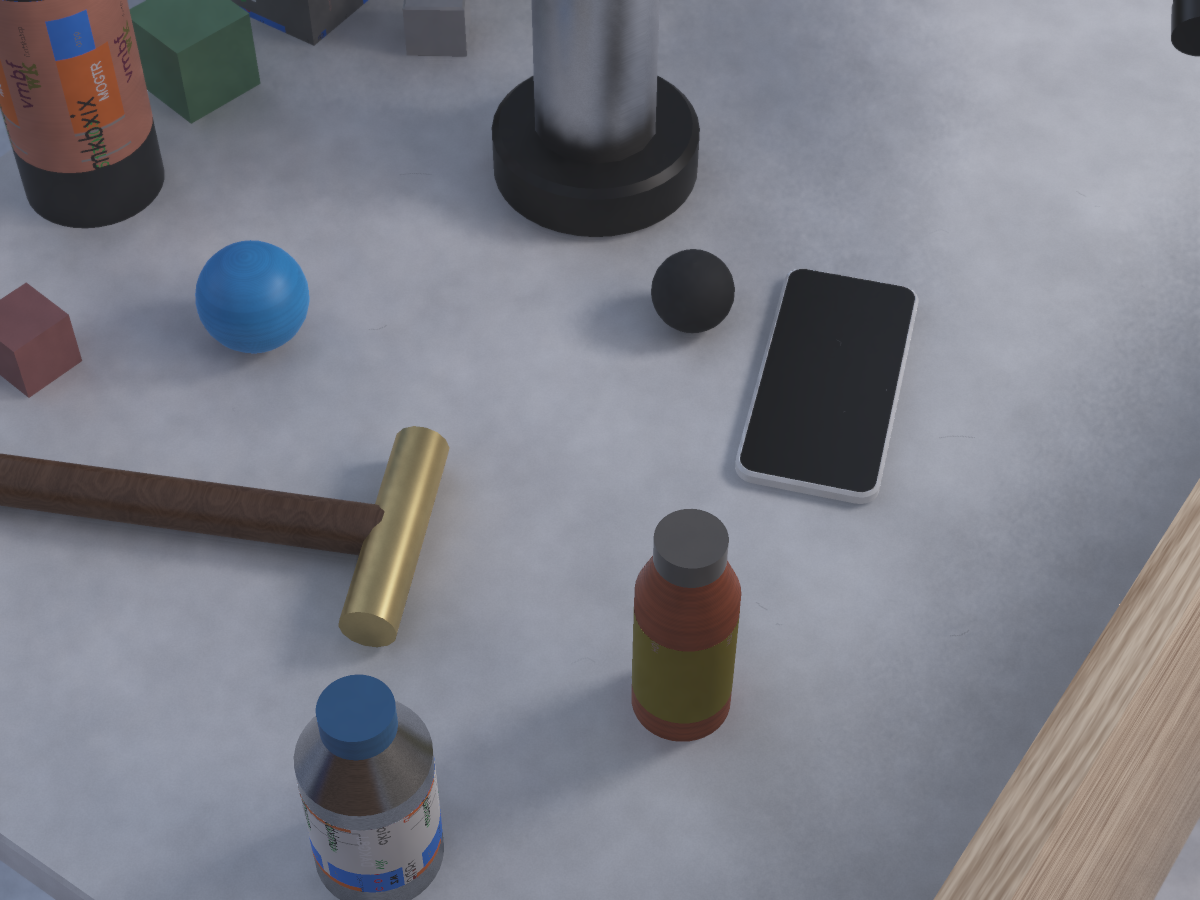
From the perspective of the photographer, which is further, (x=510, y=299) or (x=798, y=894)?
(x=510, y=299)

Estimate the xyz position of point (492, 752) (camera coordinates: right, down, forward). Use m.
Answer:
(-0.047, 0.132, 0.860)

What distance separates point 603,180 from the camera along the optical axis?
1044mm

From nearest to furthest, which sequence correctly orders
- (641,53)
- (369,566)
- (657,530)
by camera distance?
(657,530), (369,566), (641,53)

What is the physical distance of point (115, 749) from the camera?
860 mm

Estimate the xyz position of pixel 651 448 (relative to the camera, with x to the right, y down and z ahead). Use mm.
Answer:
(25, -1, 971)

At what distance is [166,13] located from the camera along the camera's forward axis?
3.637 feet

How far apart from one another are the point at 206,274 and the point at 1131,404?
466 millimetres

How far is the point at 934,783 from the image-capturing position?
2.790 ft

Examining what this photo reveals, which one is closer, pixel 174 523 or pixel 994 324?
pixel 174 523

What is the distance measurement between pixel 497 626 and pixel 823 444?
0.611 feet

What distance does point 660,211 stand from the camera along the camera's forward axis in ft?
3.487

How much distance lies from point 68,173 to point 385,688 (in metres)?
0.422

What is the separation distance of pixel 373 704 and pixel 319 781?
0.038 metres

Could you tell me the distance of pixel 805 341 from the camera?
100.6 centimetres

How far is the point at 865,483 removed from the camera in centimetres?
94.6

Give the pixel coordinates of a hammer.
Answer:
[266, 517]

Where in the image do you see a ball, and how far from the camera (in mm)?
(693, 291), 989 mm

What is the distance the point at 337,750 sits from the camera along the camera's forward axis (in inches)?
29.22
